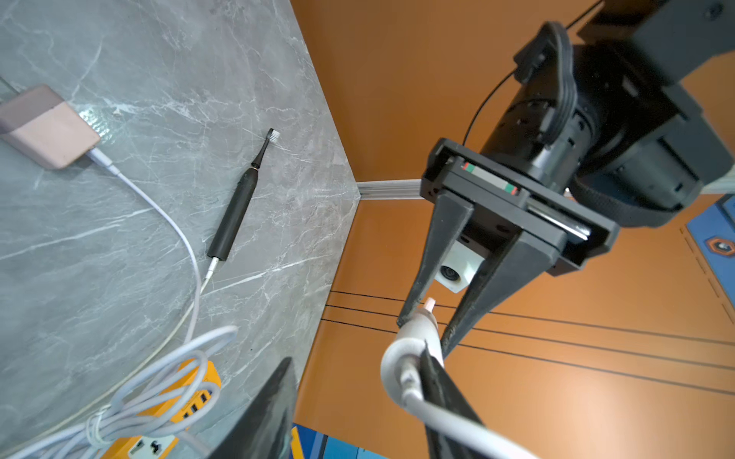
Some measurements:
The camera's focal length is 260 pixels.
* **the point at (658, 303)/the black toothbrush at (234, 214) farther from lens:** point at (658, 303)
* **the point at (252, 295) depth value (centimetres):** 41.6
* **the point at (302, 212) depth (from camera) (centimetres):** 54.4
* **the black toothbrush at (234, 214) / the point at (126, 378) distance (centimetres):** 19.7
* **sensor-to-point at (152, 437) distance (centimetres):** 25.2
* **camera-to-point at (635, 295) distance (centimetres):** 48.9
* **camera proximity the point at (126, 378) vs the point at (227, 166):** point at (126, 378)
